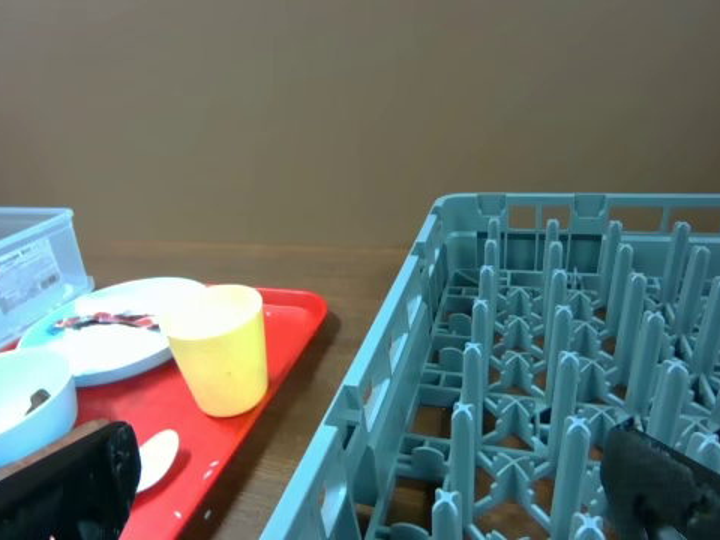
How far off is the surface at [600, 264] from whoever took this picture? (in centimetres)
Roughly 49.2 centimetres
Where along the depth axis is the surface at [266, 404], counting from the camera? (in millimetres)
Roughly 374 millimetres
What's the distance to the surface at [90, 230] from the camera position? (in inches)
Roughly 31.8 inches
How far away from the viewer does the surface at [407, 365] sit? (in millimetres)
Roughly 347 millimetres
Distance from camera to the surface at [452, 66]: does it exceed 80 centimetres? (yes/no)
No
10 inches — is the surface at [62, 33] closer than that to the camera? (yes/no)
No
